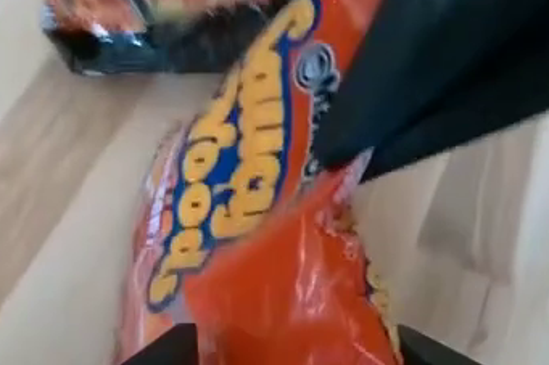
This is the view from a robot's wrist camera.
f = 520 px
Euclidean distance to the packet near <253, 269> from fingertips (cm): 1.8
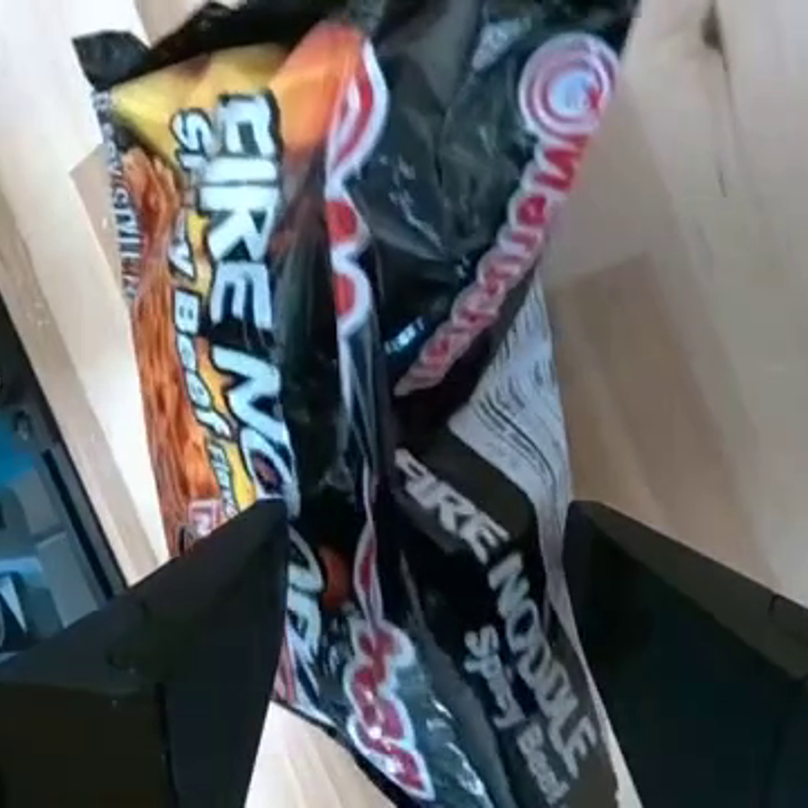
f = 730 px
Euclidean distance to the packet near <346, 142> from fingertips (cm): 5.7
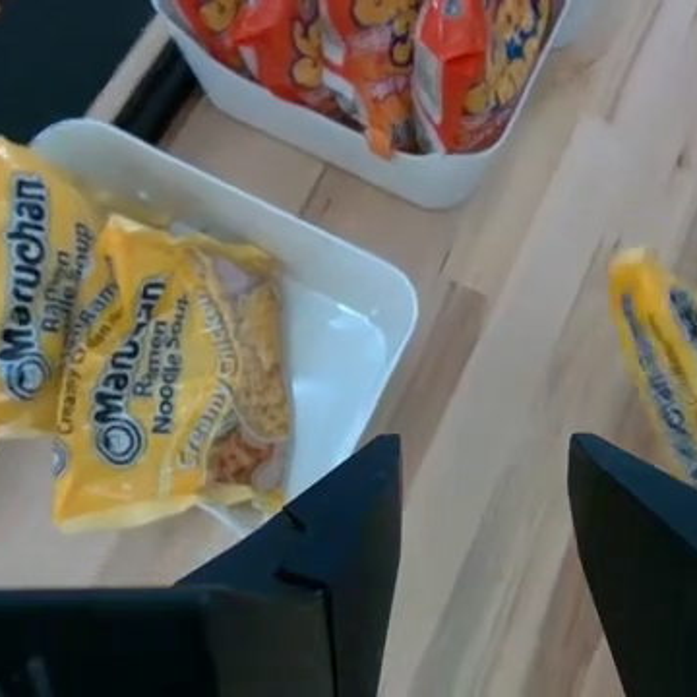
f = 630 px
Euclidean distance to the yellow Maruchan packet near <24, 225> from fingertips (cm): 24.0
